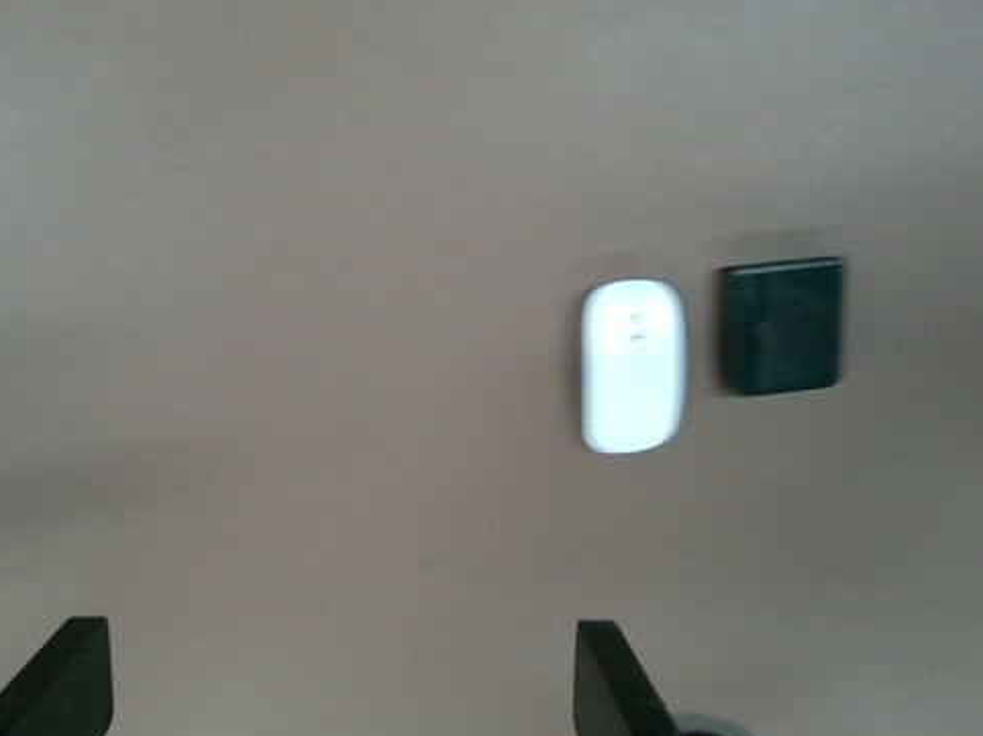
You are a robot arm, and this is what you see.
**Question:** Work out how far left or right the mouse is from the claw.
**Answer:** 15.7 cm to the right.

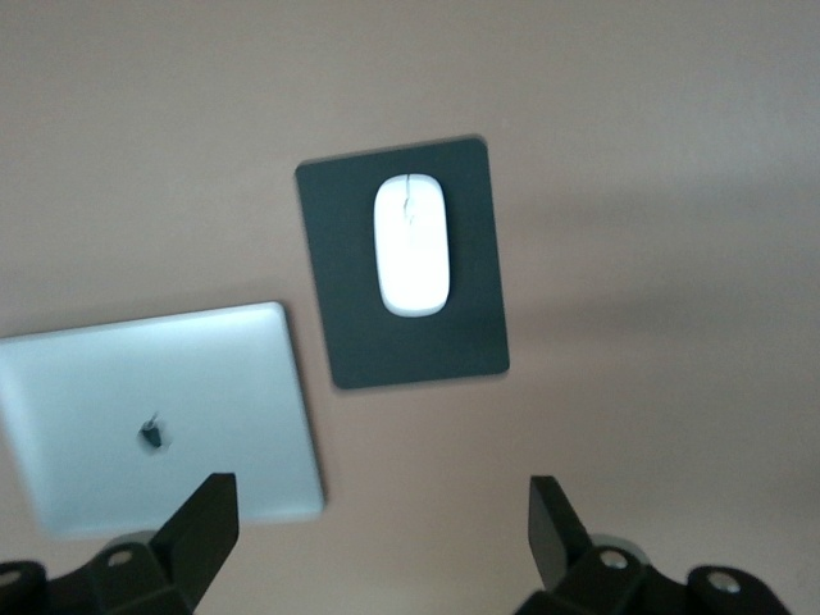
**Question:** Work out how far left or right the mouse at (x=408, y=208) is from the claw.
**Answer:** 0.5 cm to the right.

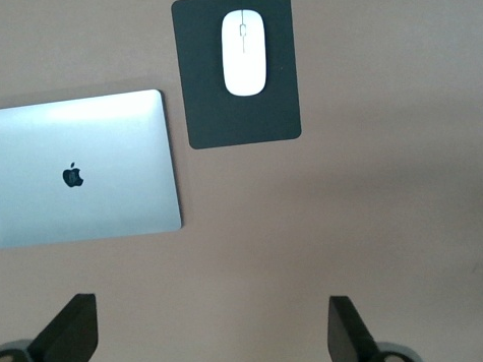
**Question:** Work out how far left or right the mouse is from the claw.
**Answer:** 2.0 cm to the right.

